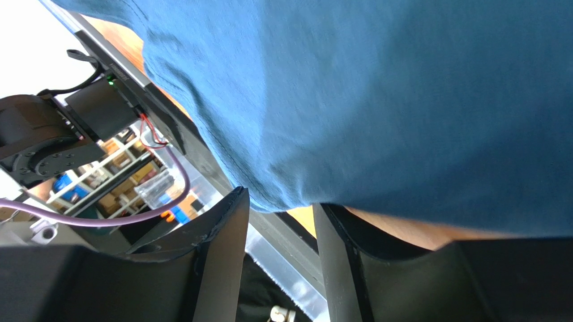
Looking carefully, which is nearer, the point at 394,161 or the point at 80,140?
the point at 394,161

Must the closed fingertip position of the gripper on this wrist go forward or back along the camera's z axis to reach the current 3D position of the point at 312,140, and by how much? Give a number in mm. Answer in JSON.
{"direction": "back", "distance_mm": 35}

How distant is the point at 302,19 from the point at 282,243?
259 millimetres

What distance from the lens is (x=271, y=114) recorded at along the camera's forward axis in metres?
0.120

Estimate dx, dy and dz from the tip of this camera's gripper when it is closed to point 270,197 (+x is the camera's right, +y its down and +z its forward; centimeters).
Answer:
(-0.6, 0.4, 1.5)

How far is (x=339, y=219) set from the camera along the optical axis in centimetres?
10.0

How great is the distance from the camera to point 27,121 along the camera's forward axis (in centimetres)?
28.1

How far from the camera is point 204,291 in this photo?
0.074 meters

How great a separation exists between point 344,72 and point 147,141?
40.4 cm

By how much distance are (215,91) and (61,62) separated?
2.051 ft

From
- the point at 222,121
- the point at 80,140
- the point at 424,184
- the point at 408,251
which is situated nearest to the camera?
the point at 408,251

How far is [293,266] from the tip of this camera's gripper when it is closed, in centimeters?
21.7

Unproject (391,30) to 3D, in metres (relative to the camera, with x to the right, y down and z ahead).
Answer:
(0.025, -0.029, 0.065)

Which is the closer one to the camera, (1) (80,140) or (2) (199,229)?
(2) (199,229)

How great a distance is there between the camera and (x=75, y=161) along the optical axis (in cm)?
31.5

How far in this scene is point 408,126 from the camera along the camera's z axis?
8.0cm

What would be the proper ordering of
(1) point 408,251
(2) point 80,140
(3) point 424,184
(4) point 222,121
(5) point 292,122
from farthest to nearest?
(2) point 80,140
(4) point 222,121
(5) point 292,122
(3) point 424,184
(1) point 408,251

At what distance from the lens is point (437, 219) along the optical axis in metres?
0.098

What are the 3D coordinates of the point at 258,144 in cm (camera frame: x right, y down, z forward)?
(-1.2, -0.8, 14.1)

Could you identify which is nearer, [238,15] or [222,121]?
[238,15]

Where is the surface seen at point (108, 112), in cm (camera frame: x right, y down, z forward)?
(-19.9, -5.5, 32.6)

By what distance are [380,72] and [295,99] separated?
0.037 meters

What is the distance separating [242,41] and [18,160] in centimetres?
29.2

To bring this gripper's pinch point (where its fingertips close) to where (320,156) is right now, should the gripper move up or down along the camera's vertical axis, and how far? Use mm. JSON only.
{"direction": "up", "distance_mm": 19}

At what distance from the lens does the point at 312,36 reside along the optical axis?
8.1cm

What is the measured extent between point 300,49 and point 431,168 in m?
0.053

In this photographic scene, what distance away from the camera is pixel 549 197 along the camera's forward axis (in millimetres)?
66
